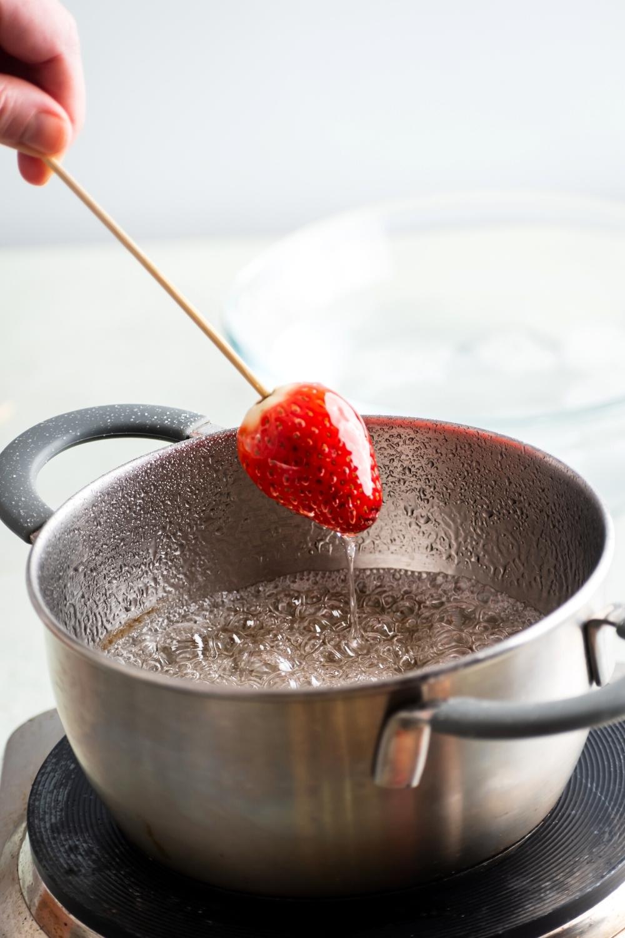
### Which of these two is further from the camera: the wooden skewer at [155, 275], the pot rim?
The wooden skewer.

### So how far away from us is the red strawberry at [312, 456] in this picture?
50.8 centimetres.

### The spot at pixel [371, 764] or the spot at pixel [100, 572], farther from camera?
The spot at pixel [100, 572].

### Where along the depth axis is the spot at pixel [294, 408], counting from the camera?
50.8 centimetres.

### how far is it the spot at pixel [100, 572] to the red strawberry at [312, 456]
9.5 centimetres.

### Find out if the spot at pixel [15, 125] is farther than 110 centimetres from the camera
No.

